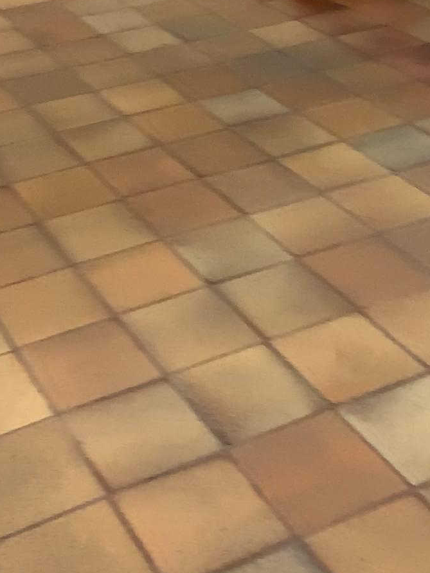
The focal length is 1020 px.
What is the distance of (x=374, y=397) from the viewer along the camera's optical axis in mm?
2202

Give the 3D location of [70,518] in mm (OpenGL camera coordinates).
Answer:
(-265, -419, -1912)

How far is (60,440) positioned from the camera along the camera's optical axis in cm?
208

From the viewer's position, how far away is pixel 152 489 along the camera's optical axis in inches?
77.8

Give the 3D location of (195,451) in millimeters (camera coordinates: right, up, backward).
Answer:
(-40, -319, -2064)

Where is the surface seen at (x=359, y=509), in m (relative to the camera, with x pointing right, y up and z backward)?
(0.26, -0.40, -1.95)

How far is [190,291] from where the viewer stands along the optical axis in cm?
250

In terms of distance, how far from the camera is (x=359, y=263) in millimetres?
2621

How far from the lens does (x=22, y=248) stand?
2.65m

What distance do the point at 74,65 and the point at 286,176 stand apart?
3.63 ft

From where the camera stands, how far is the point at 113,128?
10.7 ft

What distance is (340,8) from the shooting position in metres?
4.17

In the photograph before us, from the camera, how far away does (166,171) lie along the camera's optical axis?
301 cm
